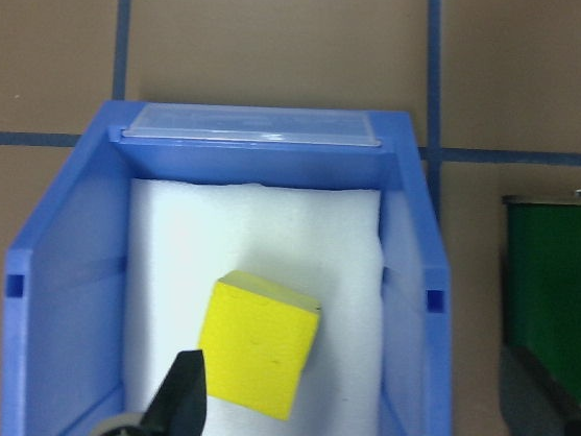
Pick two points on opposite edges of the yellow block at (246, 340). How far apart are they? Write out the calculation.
Actual size: about 5.9 cm
Edges: (202, 325), (306, 361)
Apparent size = sqrt((306 - 202)^2 + (361 - 325)^2) = 110 px
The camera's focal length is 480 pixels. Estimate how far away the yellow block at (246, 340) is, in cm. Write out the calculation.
Depth = focal length * actual size / apparent size = 480 * 5.9 / 110 = 25.7 cm
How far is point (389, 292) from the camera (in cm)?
30.0
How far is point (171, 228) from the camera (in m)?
0.326
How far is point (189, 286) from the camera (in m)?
0.324
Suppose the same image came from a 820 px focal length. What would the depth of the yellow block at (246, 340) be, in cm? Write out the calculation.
Depth = focal length * actual size / apparent size = 820 * 5.9 / 110 = 44.0 cm
